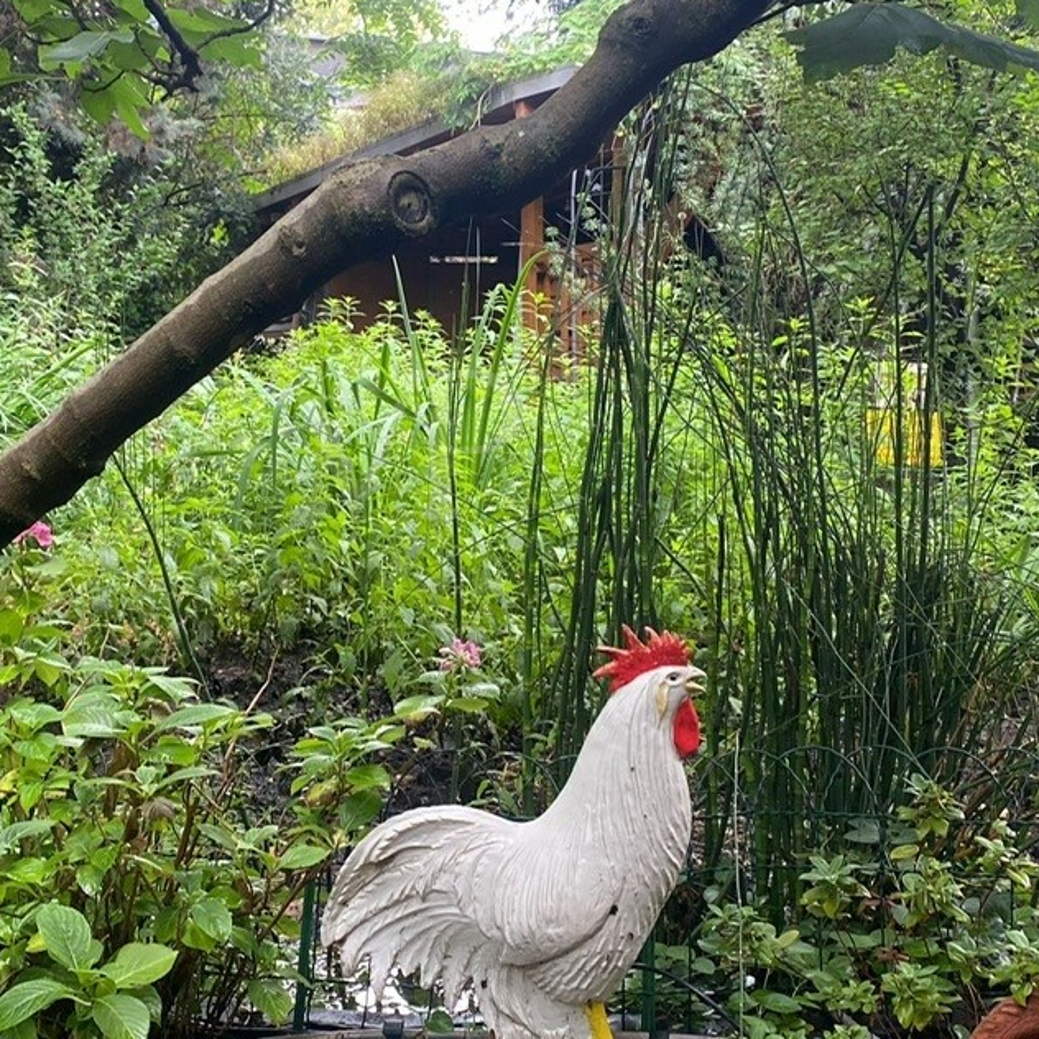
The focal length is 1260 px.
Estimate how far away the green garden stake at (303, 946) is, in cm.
158.2
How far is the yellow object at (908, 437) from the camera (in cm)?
195.8
